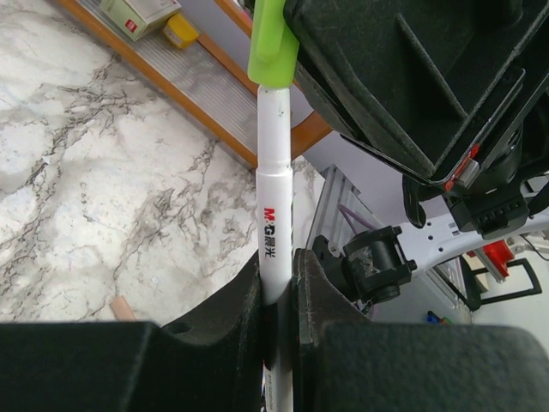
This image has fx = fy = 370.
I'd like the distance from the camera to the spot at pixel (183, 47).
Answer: 0.571 m
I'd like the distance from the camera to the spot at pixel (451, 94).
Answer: 0.116 m
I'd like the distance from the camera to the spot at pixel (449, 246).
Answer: 0.430 m
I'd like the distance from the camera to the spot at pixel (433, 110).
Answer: 0.122 m
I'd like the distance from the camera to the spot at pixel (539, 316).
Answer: 2.188 m
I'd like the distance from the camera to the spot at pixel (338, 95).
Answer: 0.103 m
